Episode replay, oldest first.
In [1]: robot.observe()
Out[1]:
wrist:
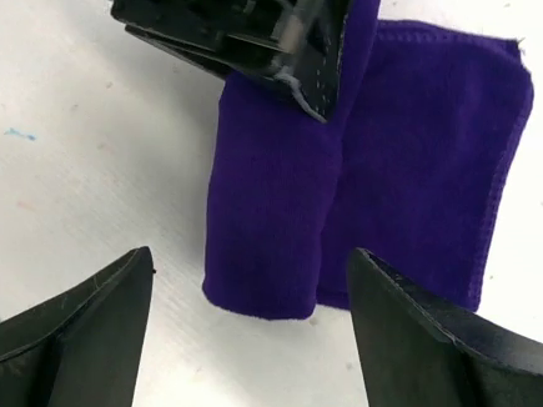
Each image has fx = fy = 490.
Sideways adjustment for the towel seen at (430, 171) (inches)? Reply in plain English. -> Probably 4 inches to the right.
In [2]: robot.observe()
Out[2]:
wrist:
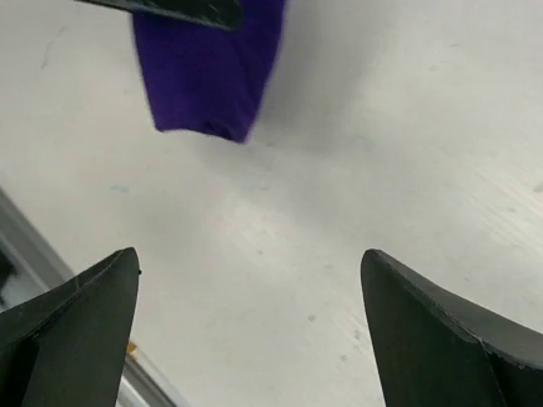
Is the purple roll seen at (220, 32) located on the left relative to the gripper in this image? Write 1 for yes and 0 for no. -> 1
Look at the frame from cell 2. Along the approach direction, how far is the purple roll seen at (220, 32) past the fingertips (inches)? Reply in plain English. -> Around 5 inches to go.
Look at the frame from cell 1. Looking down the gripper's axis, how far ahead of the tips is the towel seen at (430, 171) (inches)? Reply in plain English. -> Approx. 3 inches.
